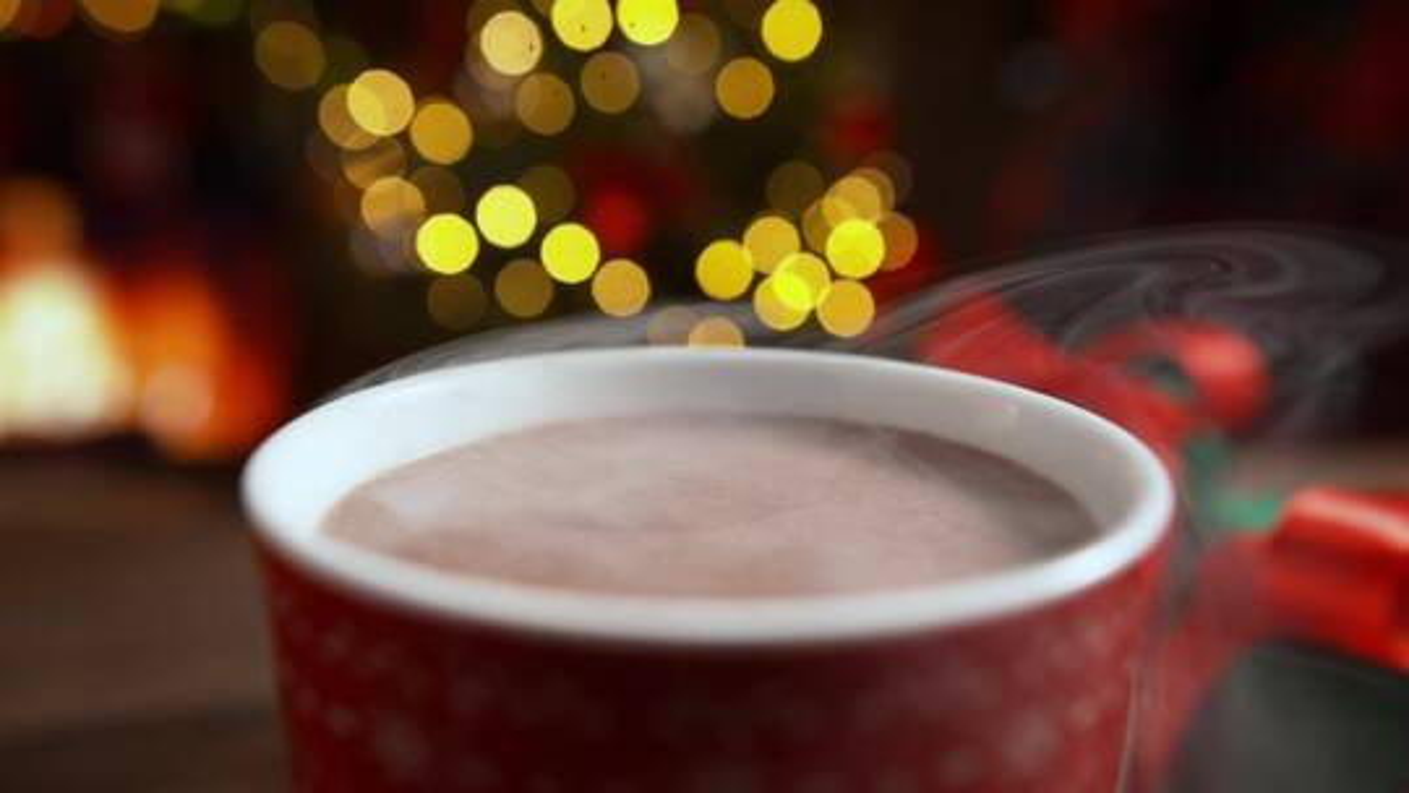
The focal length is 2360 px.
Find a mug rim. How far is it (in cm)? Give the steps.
Location: (671, 606)
Edge pixels: (257, 528), (1165, 528)
Size in the image = 1165 - 257 = 908 px
Real size: about 8.8 cm
Depth = focal length * real size / size in the image = 2360 * 8.8 / 908 = 22.9 cm
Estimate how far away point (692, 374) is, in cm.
31.4
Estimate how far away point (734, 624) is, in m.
0.22
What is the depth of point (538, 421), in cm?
31.2
